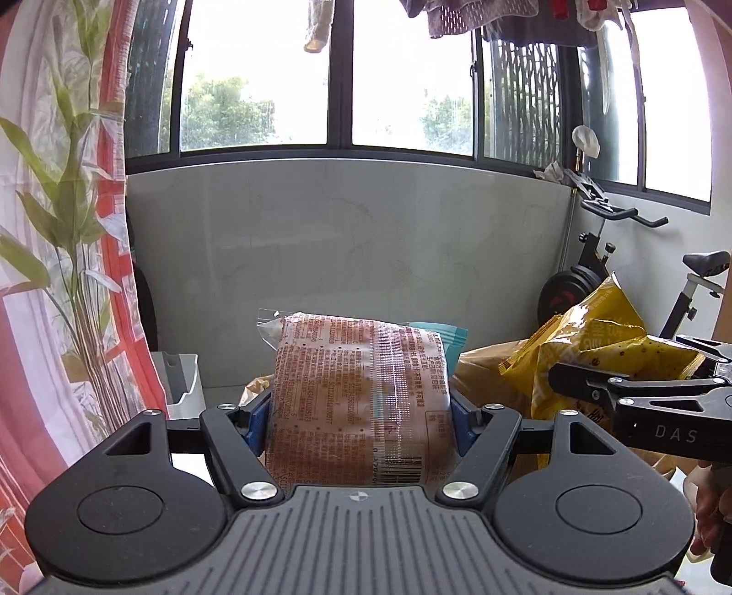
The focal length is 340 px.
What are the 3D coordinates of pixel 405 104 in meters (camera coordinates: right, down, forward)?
(0.217, -0.975, 1.400)

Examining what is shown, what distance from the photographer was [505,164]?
1.585 meters

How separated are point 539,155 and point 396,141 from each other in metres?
0.962

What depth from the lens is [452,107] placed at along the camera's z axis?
4.774 feet

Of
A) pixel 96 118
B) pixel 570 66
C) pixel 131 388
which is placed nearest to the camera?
pixel 96 118

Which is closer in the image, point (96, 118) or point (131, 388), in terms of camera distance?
point (96, 118)

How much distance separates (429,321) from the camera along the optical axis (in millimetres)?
1671

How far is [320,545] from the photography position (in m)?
0.046

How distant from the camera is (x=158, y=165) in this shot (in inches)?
45.44

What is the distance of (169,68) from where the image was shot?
1057 mm

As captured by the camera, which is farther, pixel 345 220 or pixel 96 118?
pixel 345 220

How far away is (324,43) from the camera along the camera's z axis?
907 mm

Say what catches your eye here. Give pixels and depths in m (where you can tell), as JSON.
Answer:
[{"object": "orange-printed snack packet", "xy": [361, 403], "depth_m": 0.118}, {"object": "curtain", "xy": [55, 228]}]

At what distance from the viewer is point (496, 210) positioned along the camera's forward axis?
5.124 feet

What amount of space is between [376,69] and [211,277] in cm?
119.8

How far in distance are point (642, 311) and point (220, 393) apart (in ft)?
6.790

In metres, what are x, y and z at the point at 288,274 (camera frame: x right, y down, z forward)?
(-0.293, -0.147, 1.389)

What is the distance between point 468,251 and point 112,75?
61.76 inches
